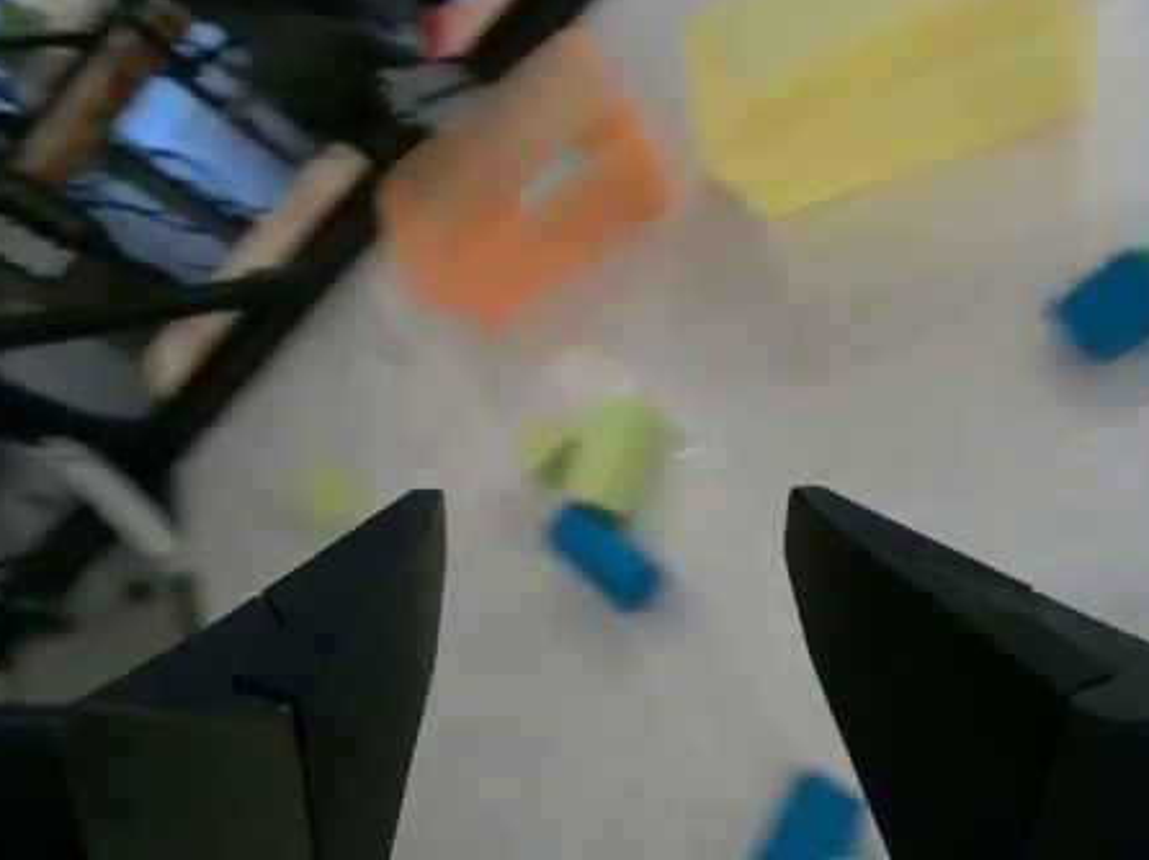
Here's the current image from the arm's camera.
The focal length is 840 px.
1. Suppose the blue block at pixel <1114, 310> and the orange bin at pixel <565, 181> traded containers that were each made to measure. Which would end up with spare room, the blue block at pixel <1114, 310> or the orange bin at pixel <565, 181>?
The blue block
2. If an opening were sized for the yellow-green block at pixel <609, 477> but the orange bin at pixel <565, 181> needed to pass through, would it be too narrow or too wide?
Too narrow
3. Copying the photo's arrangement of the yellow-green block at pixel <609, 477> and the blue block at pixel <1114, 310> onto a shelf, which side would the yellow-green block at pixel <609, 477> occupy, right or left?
Left
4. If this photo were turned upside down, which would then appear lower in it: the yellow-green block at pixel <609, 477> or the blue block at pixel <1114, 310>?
The blue block
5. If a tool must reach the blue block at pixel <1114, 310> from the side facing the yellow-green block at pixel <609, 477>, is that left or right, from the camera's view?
Left
